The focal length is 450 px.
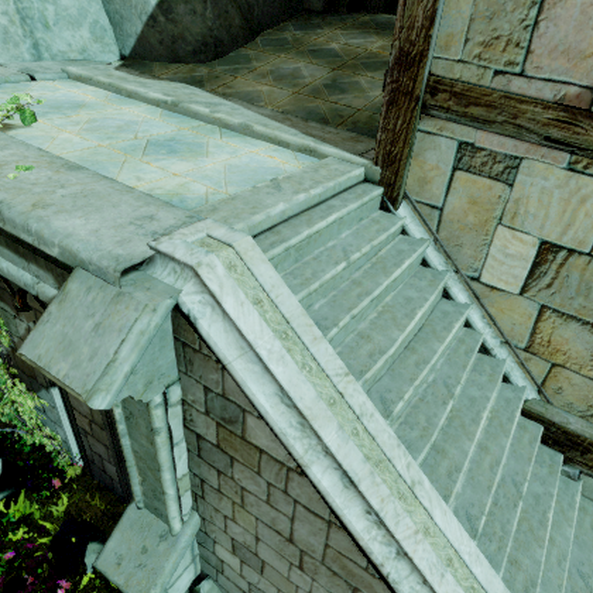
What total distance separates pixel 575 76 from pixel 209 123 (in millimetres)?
3788

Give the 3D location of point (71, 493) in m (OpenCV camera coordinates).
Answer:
(-2.63, 2.33, 5.63)

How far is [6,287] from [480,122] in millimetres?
4685

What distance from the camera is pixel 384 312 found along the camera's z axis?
3.83 m

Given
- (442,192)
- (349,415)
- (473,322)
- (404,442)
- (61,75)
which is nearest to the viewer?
(349,415)

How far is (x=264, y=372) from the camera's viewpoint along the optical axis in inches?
106

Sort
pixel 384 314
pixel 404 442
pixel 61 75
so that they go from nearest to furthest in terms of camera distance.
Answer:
pixel 404 442 → pixel 384 314 → pixel 61 75

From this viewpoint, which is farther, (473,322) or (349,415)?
(473,322)

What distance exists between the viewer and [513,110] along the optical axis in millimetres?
3501

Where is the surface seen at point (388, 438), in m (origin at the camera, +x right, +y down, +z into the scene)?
(0.62, 0.94, 2.93)

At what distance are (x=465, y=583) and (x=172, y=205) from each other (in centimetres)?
325

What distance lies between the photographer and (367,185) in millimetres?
4419

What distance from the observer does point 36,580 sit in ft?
15.8

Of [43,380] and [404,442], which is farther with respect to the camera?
[43,380]

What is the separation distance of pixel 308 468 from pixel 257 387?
1.88 ft

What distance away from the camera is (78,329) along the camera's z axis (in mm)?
2655

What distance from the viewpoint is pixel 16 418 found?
6198 mm

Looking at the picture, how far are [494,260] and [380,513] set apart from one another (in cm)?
263

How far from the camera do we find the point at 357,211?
13.6 ft

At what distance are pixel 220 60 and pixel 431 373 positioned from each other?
19.2ft

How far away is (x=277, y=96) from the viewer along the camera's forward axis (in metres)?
6.07

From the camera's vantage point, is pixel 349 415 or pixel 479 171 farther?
pixel 479 171

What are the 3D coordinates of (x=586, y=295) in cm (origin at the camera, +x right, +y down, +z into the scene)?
(260, -1, 378)
